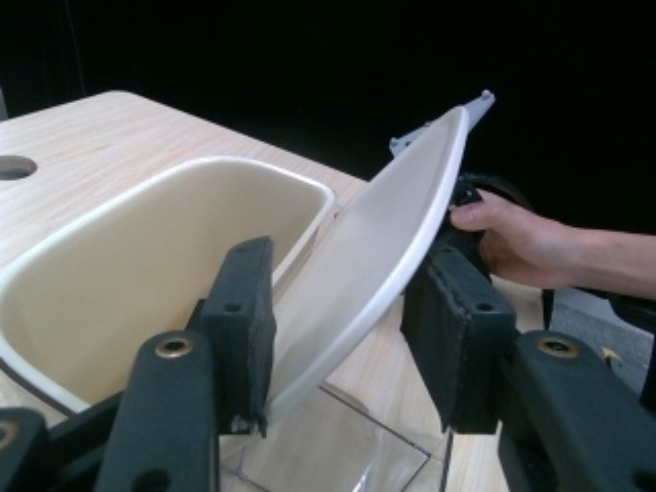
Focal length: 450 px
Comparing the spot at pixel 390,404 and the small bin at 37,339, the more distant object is the spot at pixel 390,404.
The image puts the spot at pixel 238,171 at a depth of 232 mm.
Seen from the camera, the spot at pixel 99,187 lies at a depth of 420 mm.
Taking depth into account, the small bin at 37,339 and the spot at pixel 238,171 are 126 mm apart.
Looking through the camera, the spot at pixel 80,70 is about 1152 mm away.
